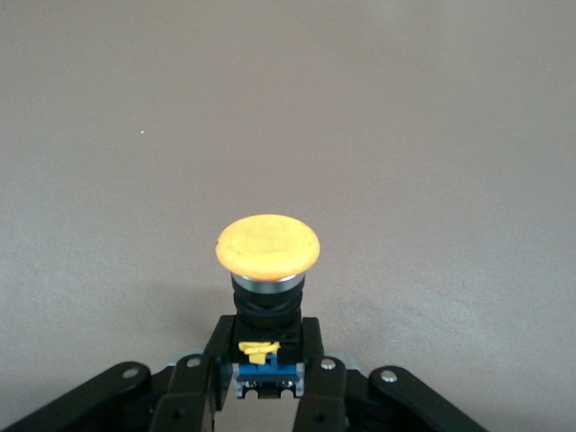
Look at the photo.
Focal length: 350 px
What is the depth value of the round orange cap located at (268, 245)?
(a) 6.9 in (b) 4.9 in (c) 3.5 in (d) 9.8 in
b
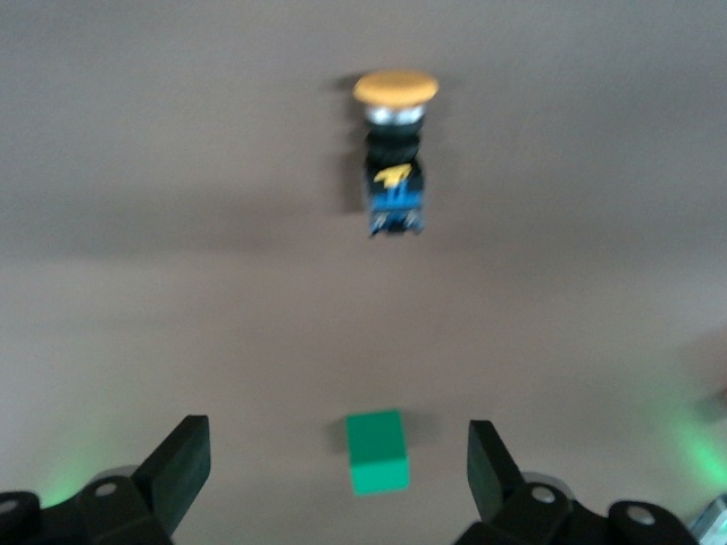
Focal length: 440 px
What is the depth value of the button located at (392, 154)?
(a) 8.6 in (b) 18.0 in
a
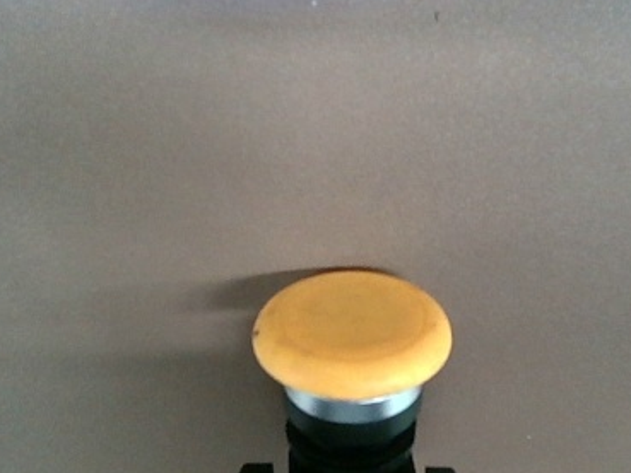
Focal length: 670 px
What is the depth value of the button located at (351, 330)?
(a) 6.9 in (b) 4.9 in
b
